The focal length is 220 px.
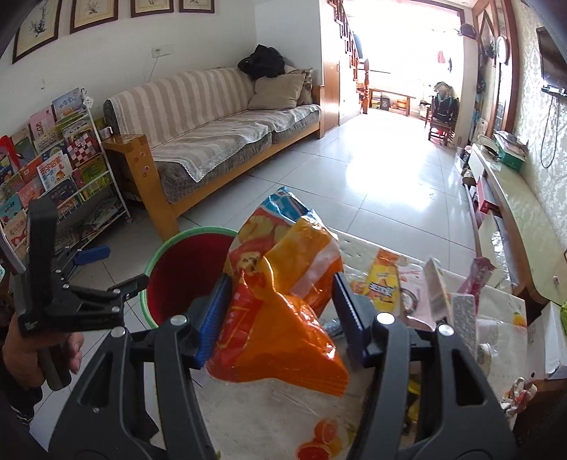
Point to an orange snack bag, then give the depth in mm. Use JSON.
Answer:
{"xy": [283, 301], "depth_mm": 92}

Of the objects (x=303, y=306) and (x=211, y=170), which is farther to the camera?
(x=211, y=170)

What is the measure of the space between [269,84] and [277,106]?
10.95 inches

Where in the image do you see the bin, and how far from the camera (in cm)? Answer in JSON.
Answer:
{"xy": [187, 268], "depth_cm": 44.0}

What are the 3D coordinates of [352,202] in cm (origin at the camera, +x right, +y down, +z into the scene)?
(43.4, -12.2, 129.1)

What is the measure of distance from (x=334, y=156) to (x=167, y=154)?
1362 mm

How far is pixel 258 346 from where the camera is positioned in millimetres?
83

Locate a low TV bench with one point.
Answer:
(513,219)

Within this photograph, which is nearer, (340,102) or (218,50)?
(218,50)

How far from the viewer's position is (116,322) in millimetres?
128

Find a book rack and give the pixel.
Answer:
[53,170]

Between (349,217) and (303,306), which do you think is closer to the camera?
(303,306)

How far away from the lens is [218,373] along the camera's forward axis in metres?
0.084

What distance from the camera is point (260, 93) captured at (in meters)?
1.805

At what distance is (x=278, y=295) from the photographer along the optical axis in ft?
0.310

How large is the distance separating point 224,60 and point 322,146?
135.4 centimetres

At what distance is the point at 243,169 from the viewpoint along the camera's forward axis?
1.359 m

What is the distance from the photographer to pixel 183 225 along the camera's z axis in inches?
46.87

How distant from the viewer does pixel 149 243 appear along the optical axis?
1075mm

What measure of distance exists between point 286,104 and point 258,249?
6.322 ft

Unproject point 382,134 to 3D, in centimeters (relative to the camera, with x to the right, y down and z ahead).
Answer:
(126.7, -109.8, 238.8)
